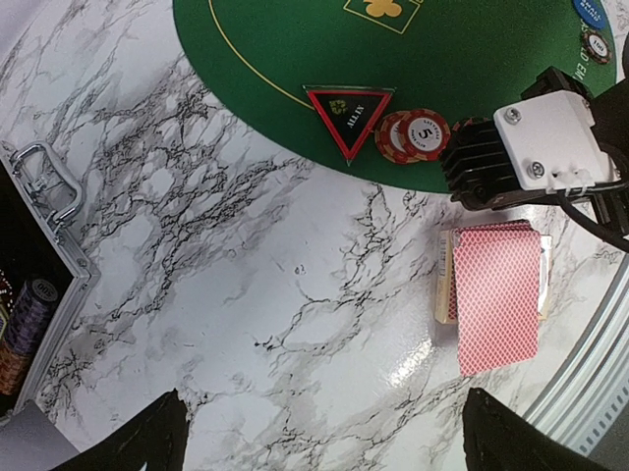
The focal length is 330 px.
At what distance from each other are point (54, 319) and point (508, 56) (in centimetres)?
44.9

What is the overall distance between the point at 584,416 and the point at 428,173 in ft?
0.955

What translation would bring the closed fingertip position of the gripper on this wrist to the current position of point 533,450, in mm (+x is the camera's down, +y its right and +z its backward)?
(-6, 47, 39)

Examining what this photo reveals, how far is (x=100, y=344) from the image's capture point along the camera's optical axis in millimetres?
239

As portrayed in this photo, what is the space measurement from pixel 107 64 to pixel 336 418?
377 mm

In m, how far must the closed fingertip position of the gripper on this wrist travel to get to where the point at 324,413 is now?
0.162

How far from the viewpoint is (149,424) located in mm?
72

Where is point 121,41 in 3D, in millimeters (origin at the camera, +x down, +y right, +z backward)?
(-195, -194, -242)

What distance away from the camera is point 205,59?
0.237m

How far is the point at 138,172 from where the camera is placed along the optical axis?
239 mm

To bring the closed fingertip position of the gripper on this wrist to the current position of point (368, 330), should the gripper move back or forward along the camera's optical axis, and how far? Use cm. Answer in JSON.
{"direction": "forward", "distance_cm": 14.0}

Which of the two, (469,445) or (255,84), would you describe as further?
(255,84)

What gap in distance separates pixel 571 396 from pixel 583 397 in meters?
0.019

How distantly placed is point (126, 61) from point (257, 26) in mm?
129

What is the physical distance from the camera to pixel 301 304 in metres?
0.235

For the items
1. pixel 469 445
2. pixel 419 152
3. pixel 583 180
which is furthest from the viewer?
pixel 419 152

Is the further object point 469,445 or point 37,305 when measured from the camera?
point 37,305

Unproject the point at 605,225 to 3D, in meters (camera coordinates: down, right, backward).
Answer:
(-0.009, 0.145, -0.125)

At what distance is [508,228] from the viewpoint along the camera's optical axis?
20.2 centimetres

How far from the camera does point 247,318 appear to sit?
9.28 inches

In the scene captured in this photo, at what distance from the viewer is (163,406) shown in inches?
3.18

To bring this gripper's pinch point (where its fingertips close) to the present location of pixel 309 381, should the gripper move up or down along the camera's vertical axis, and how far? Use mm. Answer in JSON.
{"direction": "down", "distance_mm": 51}

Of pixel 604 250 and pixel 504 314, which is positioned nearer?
pixel 504 314

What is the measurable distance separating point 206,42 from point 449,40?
0.679 ft

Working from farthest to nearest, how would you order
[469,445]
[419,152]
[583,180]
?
[419,152] > [583,180] > [469,445]

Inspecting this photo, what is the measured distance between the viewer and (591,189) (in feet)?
0.375

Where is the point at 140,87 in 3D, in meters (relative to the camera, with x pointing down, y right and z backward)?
(-0.136, -0.158, -0.240)
